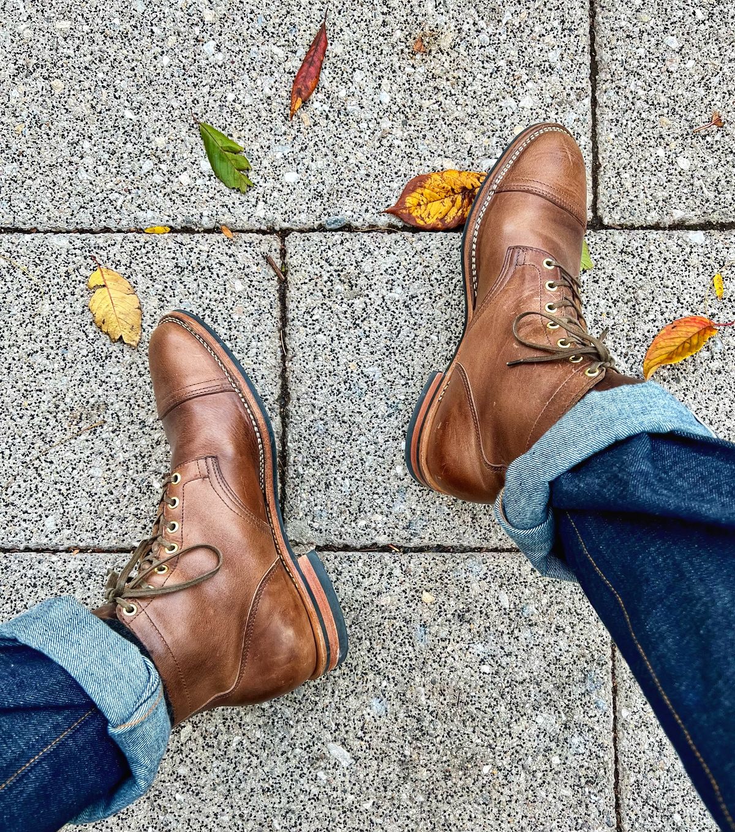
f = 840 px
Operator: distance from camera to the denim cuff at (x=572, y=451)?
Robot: 0.548 metres.
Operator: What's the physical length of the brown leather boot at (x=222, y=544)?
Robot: 0.319 metres.
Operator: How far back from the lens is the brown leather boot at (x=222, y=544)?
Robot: 0.670 metres.
